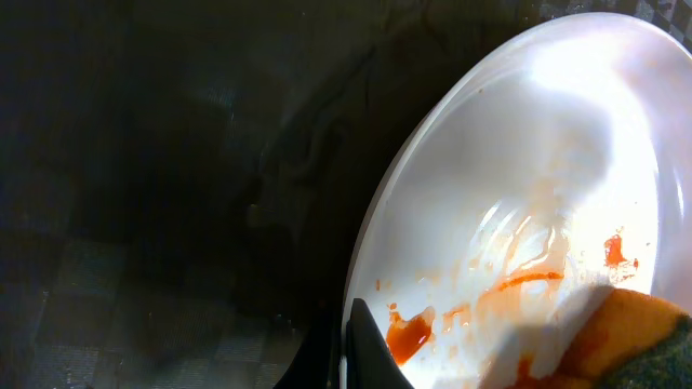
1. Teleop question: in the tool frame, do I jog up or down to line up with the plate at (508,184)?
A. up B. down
A
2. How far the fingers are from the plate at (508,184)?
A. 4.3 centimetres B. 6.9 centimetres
B
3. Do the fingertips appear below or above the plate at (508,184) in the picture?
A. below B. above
A
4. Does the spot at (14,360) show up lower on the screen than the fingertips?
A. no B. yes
B
